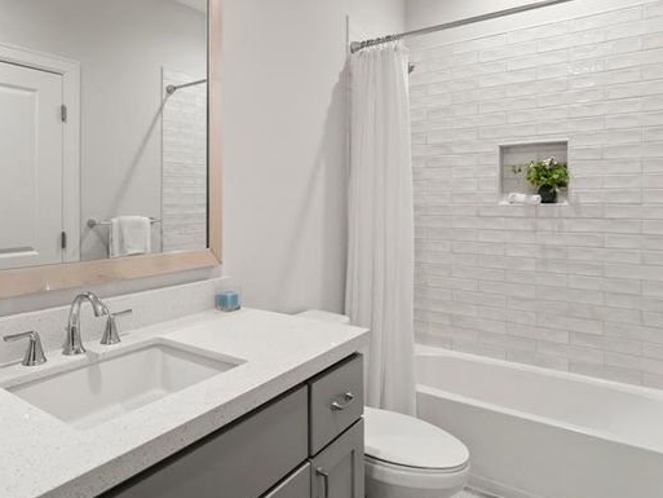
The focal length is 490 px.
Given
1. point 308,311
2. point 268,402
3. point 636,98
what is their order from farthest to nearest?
point 636,98 > point 308,311 > point 268,402

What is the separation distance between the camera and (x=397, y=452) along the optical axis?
69.6 inches

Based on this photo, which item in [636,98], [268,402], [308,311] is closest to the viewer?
[268,402]

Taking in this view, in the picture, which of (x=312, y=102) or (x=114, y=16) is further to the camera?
(x=312, y=102)

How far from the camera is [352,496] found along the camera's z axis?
1489 mm

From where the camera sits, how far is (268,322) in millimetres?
1540

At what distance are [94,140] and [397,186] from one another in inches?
58.5

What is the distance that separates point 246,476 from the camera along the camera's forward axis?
103 centimetres

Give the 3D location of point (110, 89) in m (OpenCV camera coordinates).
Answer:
(-0.64, -0.46, 1.30)

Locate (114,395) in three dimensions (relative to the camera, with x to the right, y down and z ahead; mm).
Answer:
(-553, 367, 1216)

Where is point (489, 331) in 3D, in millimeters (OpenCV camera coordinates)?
(868, 455, 3046)

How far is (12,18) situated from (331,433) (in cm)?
132

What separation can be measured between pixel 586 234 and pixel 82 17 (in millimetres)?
2579

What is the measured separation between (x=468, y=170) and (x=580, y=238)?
26.5 inches

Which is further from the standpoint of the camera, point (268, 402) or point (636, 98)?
point (636, 98)

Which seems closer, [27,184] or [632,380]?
[27,184]

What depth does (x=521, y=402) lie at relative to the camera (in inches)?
114

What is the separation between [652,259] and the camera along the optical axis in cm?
267

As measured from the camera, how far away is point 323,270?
242 centimetres

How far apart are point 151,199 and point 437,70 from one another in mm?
2232

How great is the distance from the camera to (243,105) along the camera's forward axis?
1814 millimetres

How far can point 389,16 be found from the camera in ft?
9.85

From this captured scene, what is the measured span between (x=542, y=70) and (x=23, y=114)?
104 inches
